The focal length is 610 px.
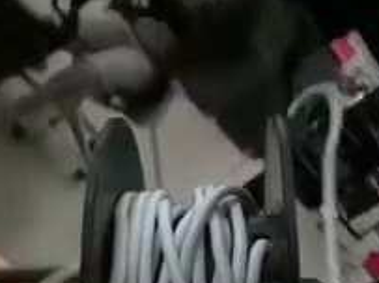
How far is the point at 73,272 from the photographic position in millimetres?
815

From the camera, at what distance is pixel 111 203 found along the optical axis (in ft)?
0.40

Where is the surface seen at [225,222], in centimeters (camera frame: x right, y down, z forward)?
(0.7, 1.6, 11.8)

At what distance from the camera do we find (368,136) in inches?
13.02

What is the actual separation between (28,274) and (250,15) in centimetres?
65.0

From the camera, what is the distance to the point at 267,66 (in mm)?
252

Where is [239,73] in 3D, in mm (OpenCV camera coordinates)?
(22, -28, 260)

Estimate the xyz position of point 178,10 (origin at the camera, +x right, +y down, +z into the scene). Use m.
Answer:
(-0.004, -0.058, 0.279)

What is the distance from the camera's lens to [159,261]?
0.12 m

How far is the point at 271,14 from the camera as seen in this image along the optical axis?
26.5 cm

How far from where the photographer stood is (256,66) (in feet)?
0.84

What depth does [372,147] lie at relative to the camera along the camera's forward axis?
1.097ft

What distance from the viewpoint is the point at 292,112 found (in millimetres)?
239
